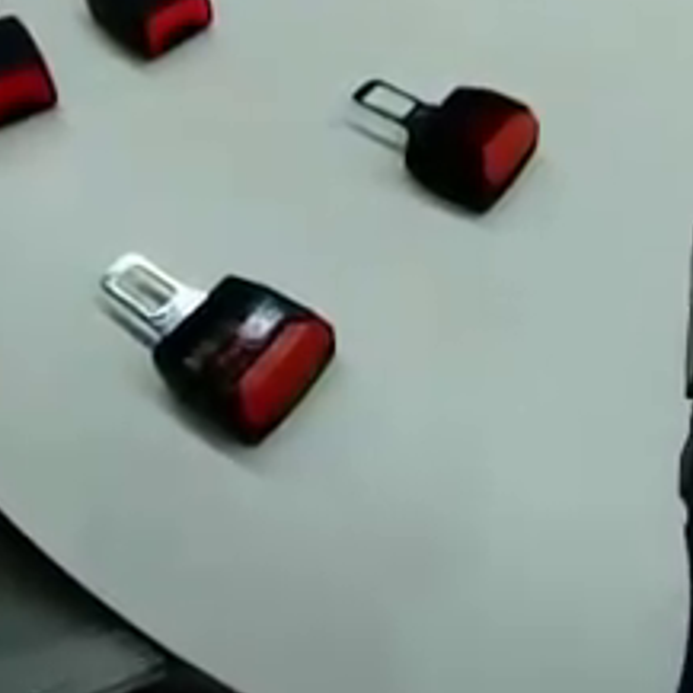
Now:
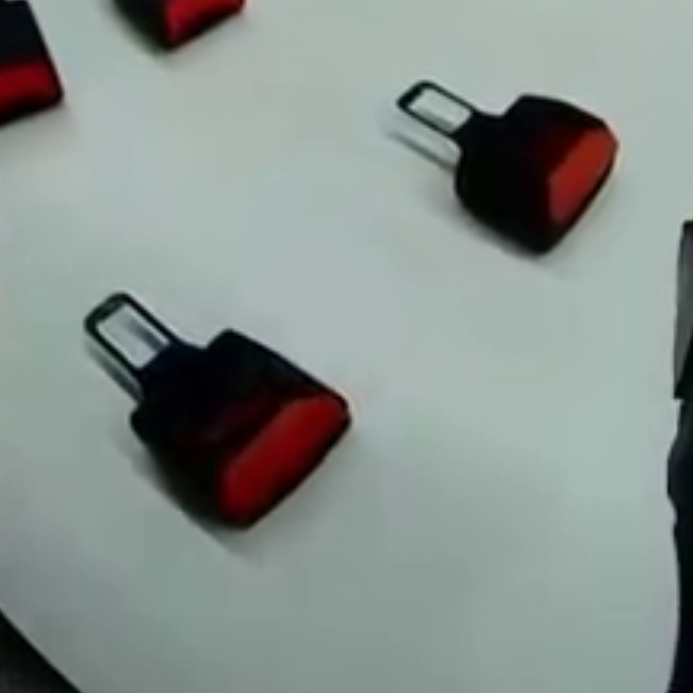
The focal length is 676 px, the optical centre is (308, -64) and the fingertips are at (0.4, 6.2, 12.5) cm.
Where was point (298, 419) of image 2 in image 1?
[295, 344]
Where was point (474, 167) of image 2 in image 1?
[420, 147]
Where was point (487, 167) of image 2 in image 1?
[430, 146]
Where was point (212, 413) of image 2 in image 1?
[224, 341]
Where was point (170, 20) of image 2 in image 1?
[150, 34]
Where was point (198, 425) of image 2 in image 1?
[212, 352]
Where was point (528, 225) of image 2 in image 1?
[468, 190]
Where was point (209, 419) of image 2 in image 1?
[222, 346]
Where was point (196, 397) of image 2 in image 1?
[208, 331]
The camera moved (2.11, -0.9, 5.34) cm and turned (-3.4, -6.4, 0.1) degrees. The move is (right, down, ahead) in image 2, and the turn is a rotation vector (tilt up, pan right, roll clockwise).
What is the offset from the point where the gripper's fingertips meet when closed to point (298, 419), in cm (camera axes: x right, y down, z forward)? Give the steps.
Match in image 1: (295, 344)
Lens distortion: too large to triangulate
Depth by eye ≈ 15.2 cm
Right of the camera ≈ -0.3 cm
Down from the camera ≈ 13.4 cm
From the fingertips = (right, down, depth) - fingertips = (-0.3, 13.4, 15.2) - (0.4, 6.2, 12.5) = (-0.7, 7.2, 2.7) cm
Is that point where the fingertips would close? no
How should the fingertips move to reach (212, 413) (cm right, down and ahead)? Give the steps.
Match in image 1: (224, 341)
Lens distortion: too large to triangulate
Depth by eye ≈ 15.3 cm
Right of the camera ≈ -2.7 cm
Down from the camera ≈ 13.3 cm
From the fingertips = (right, down, depth) - fingertips = (-2.7, 13.3, 15.3) - (0.4, 6.2, 12.5) = (-3.1, 7.1, 2.8) cm
Is that point where the fingertips would close? no
